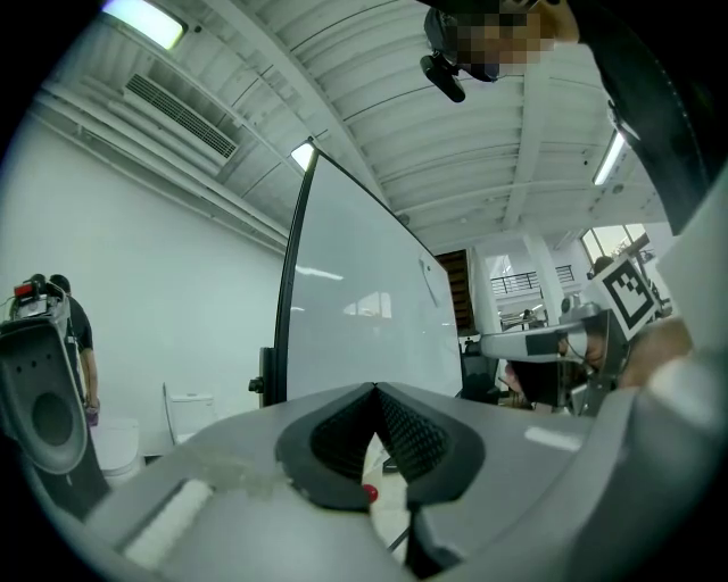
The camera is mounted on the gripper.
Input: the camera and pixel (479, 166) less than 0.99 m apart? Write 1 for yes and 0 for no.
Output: 0
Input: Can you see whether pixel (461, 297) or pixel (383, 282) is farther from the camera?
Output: pixel (461, 297)
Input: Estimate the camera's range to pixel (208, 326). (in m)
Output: 1.46 m
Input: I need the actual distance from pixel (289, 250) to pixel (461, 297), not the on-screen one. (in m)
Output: 3.61 m
